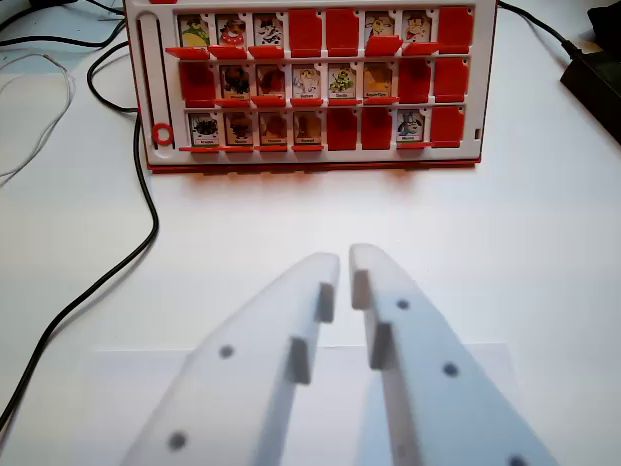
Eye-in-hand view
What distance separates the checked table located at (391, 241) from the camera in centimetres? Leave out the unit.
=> Not in this picture
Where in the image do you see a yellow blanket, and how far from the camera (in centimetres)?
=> Yellow blanket not found
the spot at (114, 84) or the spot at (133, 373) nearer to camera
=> spot at (133, 373)
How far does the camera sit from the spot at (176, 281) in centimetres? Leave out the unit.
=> 27.2
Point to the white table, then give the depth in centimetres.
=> (289, 213), 30.3 cm
